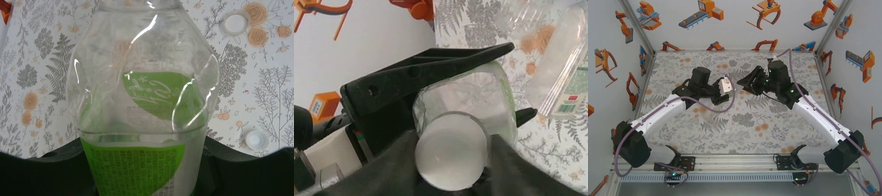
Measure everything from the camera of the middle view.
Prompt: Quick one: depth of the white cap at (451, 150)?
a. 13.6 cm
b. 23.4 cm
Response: a.

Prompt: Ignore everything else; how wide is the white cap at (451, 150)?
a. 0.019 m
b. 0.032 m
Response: b.

